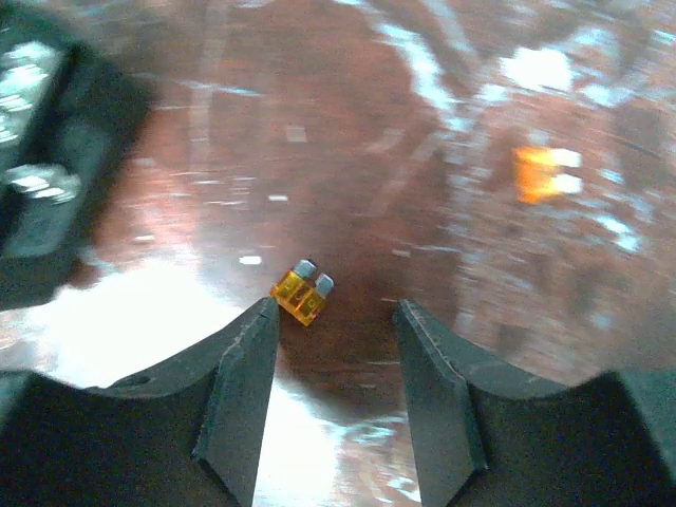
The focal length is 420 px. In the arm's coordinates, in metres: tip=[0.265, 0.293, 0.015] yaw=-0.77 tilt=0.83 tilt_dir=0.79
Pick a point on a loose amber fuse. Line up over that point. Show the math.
Loose amber fuse: at (301, 294)
Going straight down, the gripper lands at: (325, 305)
Error right in the picture: about -0.008 m
Error up in the picture: about 0.004 m
Picture right, in the arm's axes = (cos(yaw), sin(yaw)) = (cos(-0.77), sin(-0.77)) = (0.718, -0.696)
Picture up, in the arm's axes = (-sin(yaw), cos(yaw)) = (0.696, 0.718)
Move = error right * picture right + error up * picture up = -0.008 * (0.718, -0.696) + 0.004 * (0.696, 0.718) = (-0.003, 0.008) m
New position = tip + move = (0.265, 0.293) + (-0.003, 0.008) = (0.262, 0.301) m
Distance to move = sqrt((-0.003)^2 + 0.008^2) = 0.009 m
Lined up before moving (within 0.02 m)? 0.009 < 0.02, so yes
